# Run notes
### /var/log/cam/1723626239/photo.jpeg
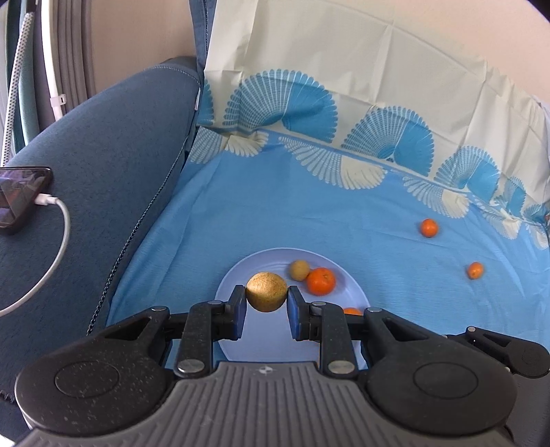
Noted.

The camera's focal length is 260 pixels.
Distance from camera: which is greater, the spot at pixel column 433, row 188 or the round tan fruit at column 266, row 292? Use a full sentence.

In terms of distance to the camera, between the spot at pixel column 433, row 188 and the round tan fruit at column 266, row 292 the larger belongs to the spot at pixel column 433, row 188.

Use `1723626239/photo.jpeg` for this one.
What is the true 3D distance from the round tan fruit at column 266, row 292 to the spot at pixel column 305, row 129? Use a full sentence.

Taking depth into account, the round tan fruit at column 266, row 292 and the spot at pixel column 305, row 129 are 50 cm apart.

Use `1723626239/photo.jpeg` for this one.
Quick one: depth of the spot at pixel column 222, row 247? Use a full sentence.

The depth at the spot at pixel column 222, row 247 is 35 cm.

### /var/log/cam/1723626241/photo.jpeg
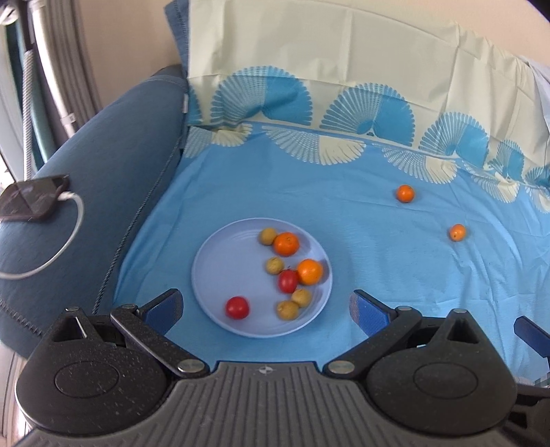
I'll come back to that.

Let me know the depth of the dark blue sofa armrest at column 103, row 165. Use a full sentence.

The camera sees the dark blue sofa armrest at column 103, row 165 at a depth of 32 cm.

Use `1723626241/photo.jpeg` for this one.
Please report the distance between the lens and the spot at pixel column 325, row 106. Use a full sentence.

As far as I can tell, the spot at pixel column 325, row 106 is 57 cm from the camera.

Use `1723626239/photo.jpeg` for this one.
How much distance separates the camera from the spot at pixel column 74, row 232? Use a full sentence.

From where the picture was taken, the spot at pixel column 74, row 232 is about 18 cm away.

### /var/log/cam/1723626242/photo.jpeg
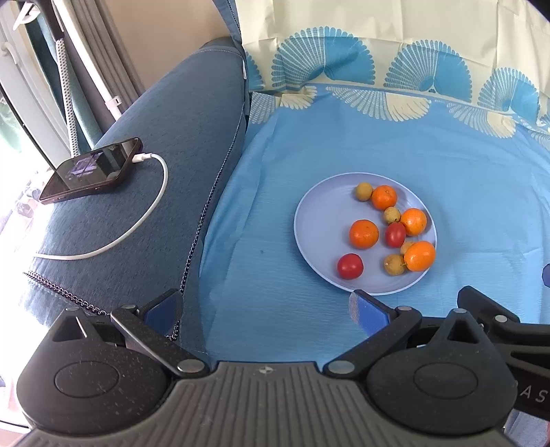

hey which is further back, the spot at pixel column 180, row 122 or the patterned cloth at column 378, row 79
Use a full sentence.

Out of the spot at pixel column 180, row 122 and the patterned cloth at column 378, row 79, the one further from the camera is the patterned cloth at column 378, row 79.

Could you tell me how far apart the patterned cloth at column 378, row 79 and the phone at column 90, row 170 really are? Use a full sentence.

The actual distance between the patterned cloth at column 378, row 79 and the phone at column 90, row 170 is close to 62 cm.

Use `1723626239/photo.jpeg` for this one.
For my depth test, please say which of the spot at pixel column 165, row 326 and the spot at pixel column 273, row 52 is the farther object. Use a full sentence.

When the spot at pixel column 165, row 326 and the spot at pixel column 273, row 52 are compared by camera distance, the farther is the spot at pixel column 273, row 52.

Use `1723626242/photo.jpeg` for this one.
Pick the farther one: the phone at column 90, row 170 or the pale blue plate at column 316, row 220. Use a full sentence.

Of the phone at column 90, row 170 and the pale blue plate at column 316, row 220, the more remote from the camera is the pale blue plate.

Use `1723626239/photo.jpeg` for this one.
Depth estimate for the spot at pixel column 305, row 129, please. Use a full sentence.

Seen from the camera, the spot at pixel column 305, row 129 lies at a depth of 55 cm.

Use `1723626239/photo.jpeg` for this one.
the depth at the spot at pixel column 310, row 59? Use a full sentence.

Looking through the camera, the spot at pixel column 310, row 59 is about 45 cm away.

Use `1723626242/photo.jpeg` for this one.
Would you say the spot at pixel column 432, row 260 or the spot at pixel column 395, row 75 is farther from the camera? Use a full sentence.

Ranking the spot at pixel column 432, row 260 and the spot at pixel column 395, row 75 by depth, the farther comes out as the spot at pixel column 395, row 75.

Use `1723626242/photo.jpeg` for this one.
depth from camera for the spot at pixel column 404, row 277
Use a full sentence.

The spot at pixel column 404, row 277 has a depth from the camera of 27 cm.

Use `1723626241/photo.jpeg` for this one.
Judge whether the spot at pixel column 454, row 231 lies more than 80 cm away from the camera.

no

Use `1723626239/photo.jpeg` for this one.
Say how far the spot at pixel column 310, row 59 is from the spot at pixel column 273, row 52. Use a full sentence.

The spot at pixel column 310, row 59 and the spot at pixel column 273, row 52 are 8 cm apart.

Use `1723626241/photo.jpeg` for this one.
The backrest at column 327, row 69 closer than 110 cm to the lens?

yes

